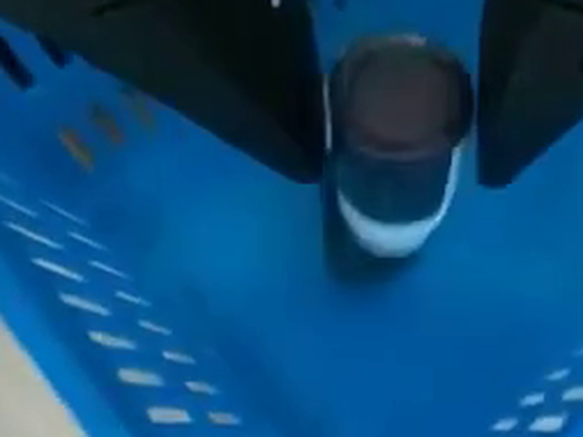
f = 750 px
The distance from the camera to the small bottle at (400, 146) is 87 millimeters.
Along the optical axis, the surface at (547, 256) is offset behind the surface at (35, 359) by 56 millimeters.
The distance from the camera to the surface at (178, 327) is 157 millimeters.
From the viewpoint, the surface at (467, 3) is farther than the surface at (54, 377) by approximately 78 millimeters.
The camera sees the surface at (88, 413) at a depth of 96 millimeters.
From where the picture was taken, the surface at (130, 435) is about 94 millimeters away.
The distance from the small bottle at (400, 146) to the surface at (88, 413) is 49 millimeters.
